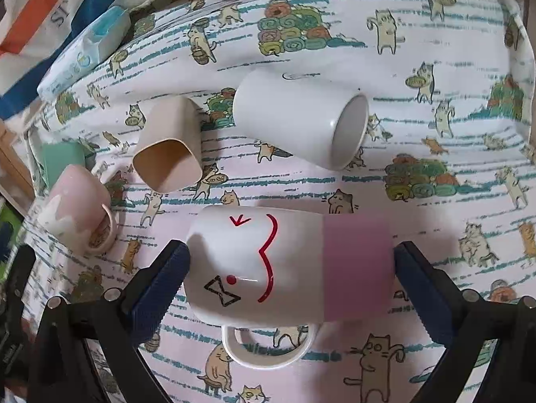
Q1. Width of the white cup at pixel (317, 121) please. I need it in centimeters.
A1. Approximately 6.9 centimeters.

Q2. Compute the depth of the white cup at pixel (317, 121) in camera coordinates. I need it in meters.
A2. Approximately 0.189 meters.

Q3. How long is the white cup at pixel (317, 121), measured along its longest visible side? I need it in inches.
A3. It's 5.1 inches long.

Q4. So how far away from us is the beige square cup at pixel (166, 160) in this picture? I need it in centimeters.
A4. About 27.3 centimeters from the camera.

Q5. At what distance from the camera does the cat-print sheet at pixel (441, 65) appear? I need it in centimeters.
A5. The camera is 22.9 centimeters from the cat-print sheet at pixel (441, 65).

